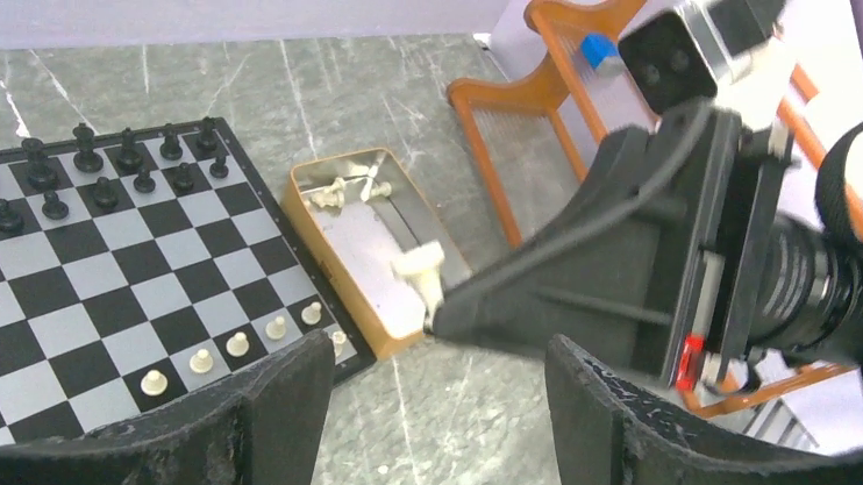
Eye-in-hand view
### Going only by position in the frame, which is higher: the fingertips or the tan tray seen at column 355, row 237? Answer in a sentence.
In the frame, the tan tray seen at column 355, row 237 appears higher than the fingertips.

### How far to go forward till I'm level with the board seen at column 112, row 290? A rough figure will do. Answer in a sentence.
The board seen at column 112, row 290 is 15 cm ahead.

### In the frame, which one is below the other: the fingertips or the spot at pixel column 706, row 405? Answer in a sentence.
The spot at pixel column 706, row 405 appears below the fingertips in the frame.

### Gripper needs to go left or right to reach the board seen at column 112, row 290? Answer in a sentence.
The answer is left.

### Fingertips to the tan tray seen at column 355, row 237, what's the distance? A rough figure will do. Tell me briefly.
About 38 cm.

